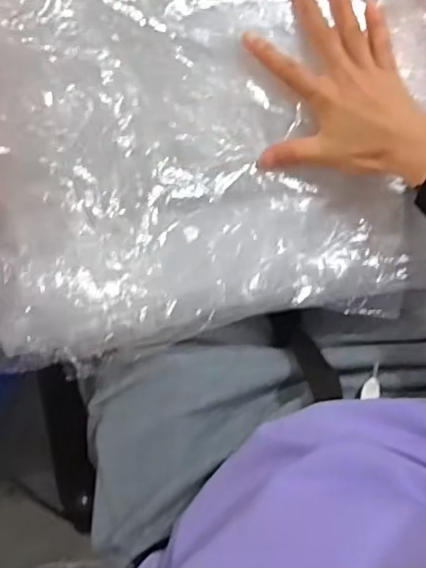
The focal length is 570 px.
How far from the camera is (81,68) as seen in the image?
417 millimetres

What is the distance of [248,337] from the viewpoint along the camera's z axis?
0.509 metres

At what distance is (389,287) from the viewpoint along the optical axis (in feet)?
1.403

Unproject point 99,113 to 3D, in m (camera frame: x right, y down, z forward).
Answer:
(-0.084, -0.129, 0.427)

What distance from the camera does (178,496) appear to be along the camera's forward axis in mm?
454

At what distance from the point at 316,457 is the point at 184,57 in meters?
0.310

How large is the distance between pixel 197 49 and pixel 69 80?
0.102 m

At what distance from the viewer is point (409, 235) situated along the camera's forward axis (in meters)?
0.461

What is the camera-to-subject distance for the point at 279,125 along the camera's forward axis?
461 mm

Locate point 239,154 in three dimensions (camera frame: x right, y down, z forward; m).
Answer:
(0.024, -0.108, 0.462)

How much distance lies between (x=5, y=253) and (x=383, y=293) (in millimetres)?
294

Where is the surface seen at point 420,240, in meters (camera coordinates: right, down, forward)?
(0.177, -0.037, 0.464)

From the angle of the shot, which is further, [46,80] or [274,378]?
[274,378]

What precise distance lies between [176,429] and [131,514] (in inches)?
2.63

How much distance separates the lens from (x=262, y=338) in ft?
1.678

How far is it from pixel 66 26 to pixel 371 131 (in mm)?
237

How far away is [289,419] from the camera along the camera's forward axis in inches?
15.82

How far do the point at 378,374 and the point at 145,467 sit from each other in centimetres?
19.1

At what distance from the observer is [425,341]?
0.466 metres
